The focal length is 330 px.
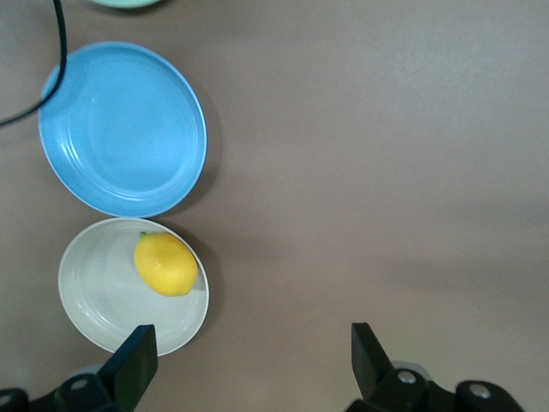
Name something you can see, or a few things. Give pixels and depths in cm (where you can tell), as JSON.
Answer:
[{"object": "black cable", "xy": [63, 50]}, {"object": "lemon", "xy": [166, 265], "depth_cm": 37.7}]

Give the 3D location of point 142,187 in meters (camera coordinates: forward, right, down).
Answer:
(0.404, -0.163, -0.024)

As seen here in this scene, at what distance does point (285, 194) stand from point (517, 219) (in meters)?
0.281

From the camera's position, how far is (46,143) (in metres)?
0.374

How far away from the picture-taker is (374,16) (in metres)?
0.348

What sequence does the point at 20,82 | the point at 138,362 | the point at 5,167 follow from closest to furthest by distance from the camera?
the point at 138,362 → the point at 20,82 → the point at 5,167

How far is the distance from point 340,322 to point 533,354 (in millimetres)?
260

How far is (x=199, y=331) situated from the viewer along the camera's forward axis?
46.1 centimetres

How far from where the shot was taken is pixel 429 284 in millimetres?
423

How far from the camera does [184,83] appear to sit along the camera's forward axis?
0.352 m

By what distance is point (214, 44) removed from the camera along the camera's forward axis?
365 millimetres

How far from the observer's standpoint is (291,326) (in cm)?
45.1

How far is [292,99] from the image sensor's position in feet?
1.232

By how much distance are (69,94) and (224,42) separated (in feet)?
0.607

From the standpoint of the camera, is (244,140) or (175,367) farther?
(175,367)

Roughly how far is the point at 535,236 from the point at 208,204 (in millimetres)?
401

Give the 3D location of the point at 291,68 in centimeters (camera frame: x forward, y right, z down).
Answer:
(36.6, 1.6, -15.4)
